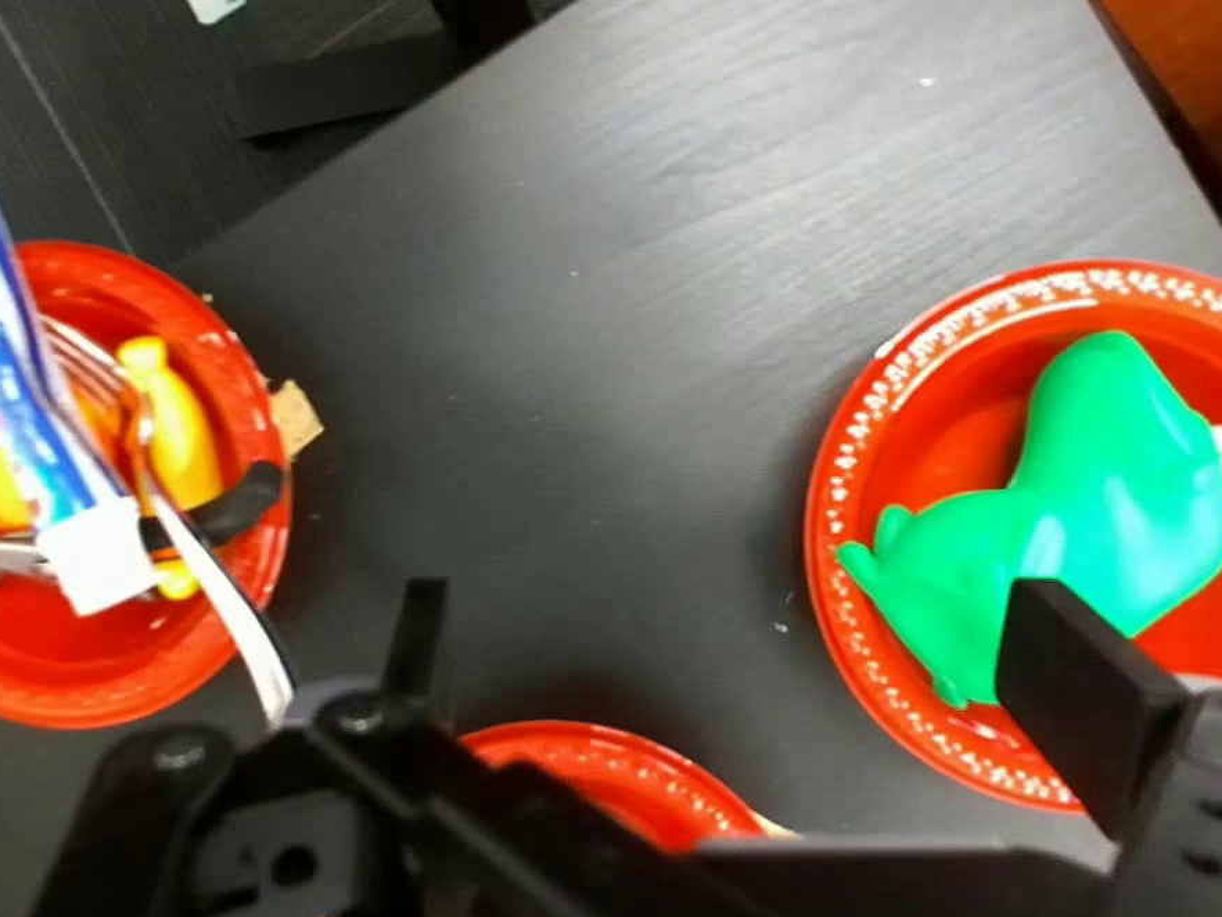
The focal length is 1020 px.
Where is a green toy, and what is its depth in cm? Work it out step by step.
Pixel: (1111, 517)
Endpoints: (918, 657), (1197, 412)
Apparent span = sqrt((1197 - 918)**2 + (657 - 412)**2) = 371 px
Actual span ~ 11.9 cm
Distance from the camera = focal length * actual span / apparent span = 1020 * 11.9 / 371 = 32.7 cm
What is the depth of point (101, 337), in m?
0.369
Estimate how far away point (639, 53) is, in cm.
37.2
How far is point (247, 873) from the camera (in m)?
0.110
